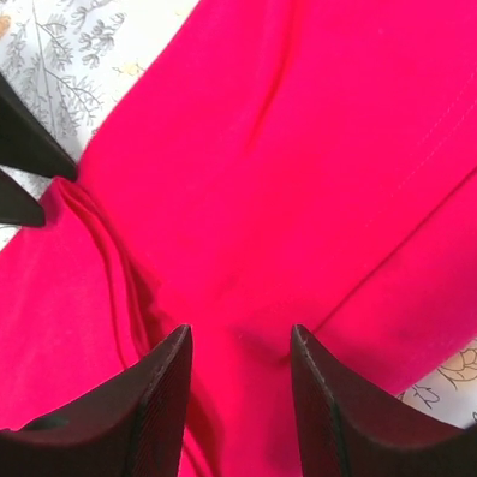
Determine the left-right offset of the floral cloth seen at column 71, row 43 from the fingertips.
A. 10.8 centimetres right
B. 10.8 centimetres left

B

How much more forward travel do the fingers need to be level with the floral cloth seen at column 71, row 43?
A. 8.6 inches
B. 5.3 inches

A

